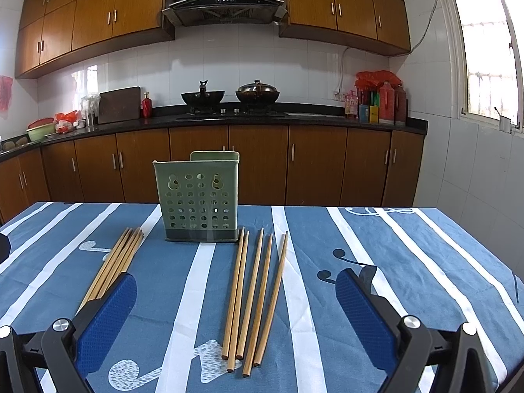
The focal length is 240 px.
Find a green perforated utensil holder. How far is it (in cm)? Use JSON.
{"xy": [197, 191], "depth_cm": 36.8}
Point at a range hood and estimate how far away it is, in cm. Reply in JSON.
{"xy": [225, 1], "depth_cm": 118.7}
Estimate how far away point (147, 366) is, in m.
0.185
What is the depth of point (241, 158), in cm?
150.3
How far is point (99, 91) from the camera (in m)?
1.785
